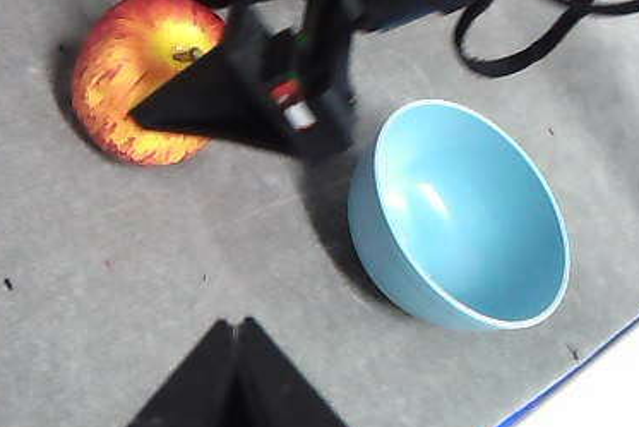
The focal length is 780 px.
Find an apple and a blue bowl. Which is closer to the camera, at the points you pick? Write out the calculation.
Apple: at (136, 69), depth ≈ 32.2 cm
Blue bowl: at (458, 216), depth ≈ 44.0 cm
Comparison: 32.2 < 44.0
Closer to the camera: apple
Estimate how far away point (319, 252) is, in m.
0.397
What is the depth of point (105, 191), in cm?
35.3
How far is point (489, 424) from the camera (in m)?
0.395
